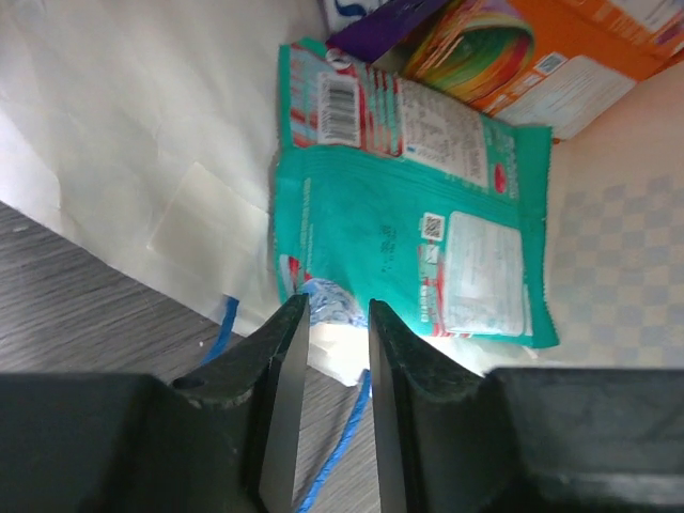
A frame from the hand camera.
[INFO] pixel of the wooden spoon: Wooden spoon not visible.
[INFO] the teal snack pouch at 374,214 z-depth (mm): 179
